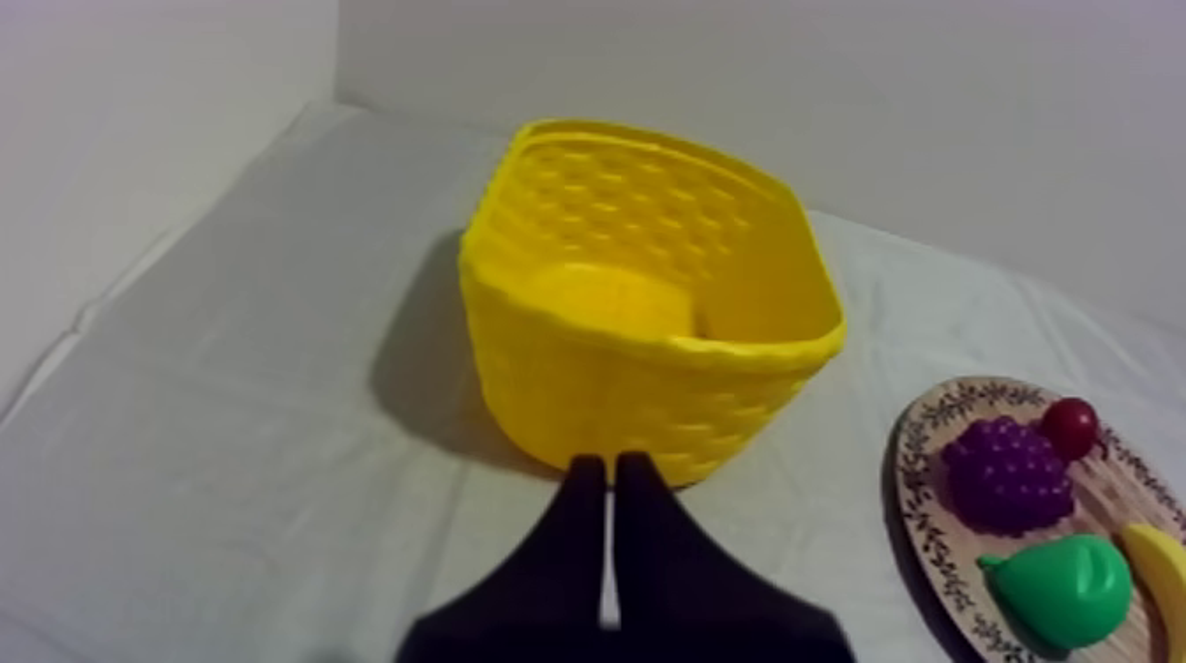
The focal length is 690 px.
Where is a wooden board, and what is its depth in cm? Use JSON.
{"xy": [916, 514], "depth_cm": 36.9}
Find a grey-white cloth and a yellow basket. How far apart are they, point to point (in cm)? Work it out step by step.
Grey-white cloth: pixel (230, 441), depth ~ 32.9 cm
Yellow basket: pixel (583, 379), depth ~ 30.0 cm
Offset in the image plane ~ 19.5 cm
Depth offset = 32.9 - 30.0 = 2.9 cm
Straight-line distance = sqrt(offset in the image plane**2 + depth offset**2) = sqrt(19.5**2 + 2.9**2) = 19.7 cm
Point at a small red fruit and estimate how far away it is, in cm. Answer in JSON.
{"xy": [1072, 427], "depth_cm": 42.4}
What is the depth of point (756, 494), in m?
0.377
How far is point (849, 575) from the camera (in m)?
0.341
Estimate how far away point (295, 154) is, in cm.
58.4
